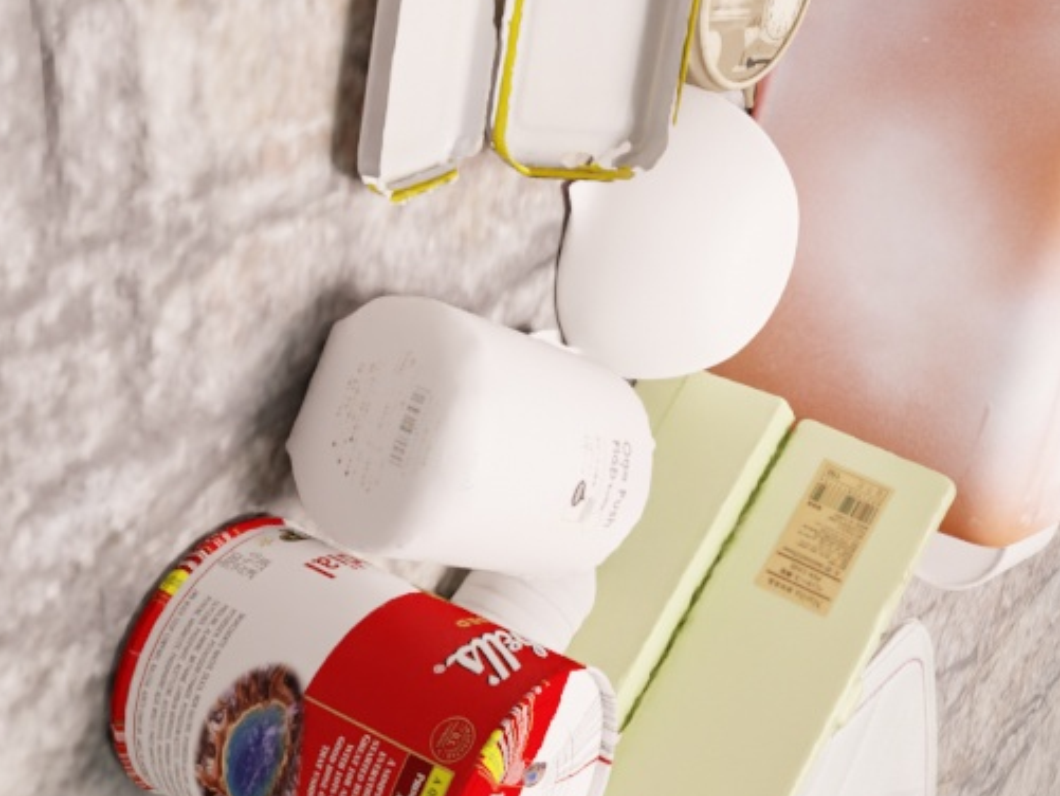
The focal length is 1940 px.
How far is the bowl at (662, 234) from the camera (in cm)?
72.3
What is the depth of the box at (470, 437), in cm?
62.4
